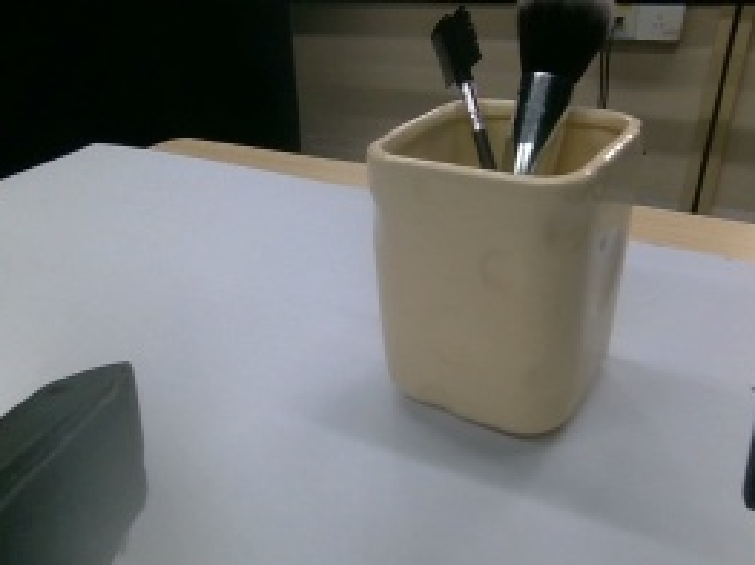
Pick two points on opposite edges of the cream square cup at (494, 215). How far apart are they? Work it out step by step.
Physical size ≈ 13.1 cm
Edge pixels: (468, 419), (510, 101)
Size in the image = √((510 - 468)² + (419 - 101)²) = 321 px
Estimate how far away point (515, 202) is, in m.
0.189
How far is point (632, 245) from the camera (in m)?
0.375
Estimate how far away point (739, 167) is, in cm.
132.7
